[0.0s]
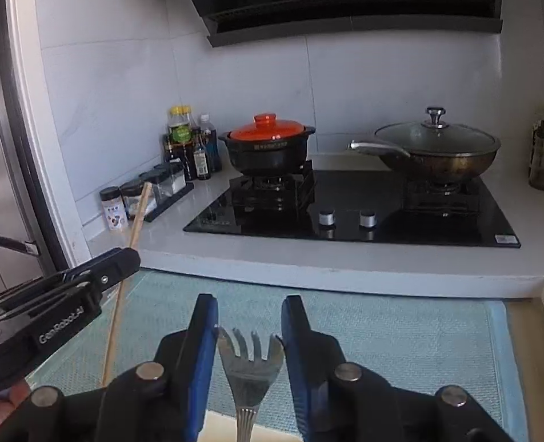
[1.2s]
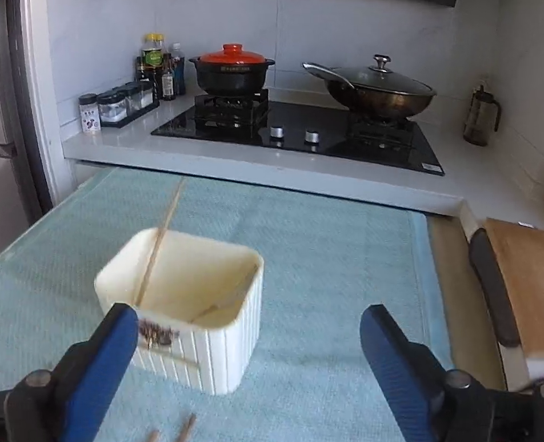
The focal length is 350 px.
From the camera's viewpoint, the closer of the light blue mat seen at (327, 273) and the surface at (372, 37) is the light blue mat seen at (327, 273).
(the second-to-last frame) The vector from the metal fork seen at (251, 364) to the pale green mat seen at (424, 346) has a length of 18 inches.
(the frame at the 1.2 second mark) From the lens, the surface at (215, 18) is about 43 inches away.
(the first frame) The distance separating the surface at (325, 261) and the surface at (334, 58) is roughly 26 inches.
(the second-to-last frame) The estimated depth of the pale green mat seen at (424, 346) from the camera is 19 inches.
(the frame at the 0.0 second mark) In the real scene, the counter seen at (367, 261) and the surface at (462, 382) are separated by 11 inches, point to point.
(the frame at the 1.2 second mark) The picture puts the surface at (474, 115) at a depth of 38 inches.
